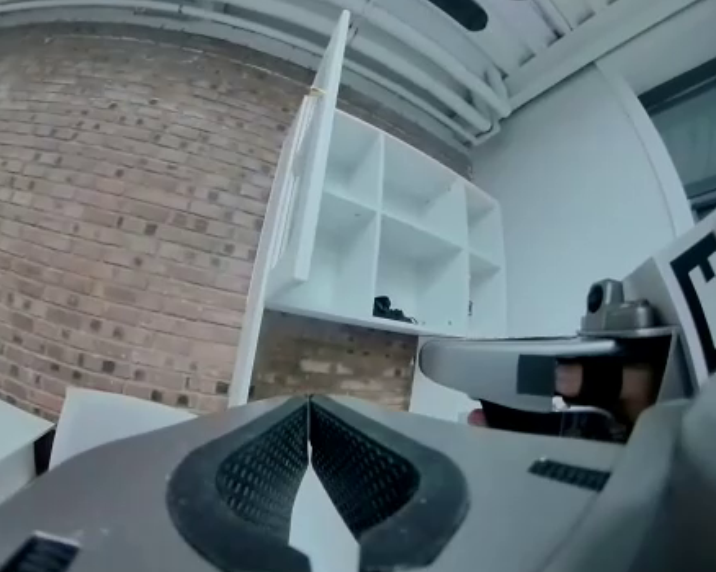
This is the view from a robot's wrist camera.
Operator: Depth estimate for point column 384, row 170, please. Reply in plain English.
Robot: In camera coordinates, point column 384, row 170 has a depth of 0.970m.
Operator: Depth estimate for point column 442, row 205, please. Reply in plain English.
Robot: In camera coordinates, point column 442, row 205 has a depth of 1.046m.
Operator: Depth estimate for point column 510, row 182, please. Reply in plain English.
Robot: In camera coordinates, point column 510, row 182 has a depth of 1.425m.
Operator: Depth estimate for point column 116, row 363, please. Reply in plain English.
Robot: In camera coordinates, point column 116, row 363 has a depth of 0.518m.
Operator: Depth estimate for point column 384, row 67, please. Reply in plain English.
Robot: In camera coordinates, point column 384, row 67 has a depth of 1.073m.
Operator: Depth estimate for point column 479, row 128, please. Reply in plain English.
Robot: In camera coordinates, point column 479, row 128 has a depth of 1.348m.
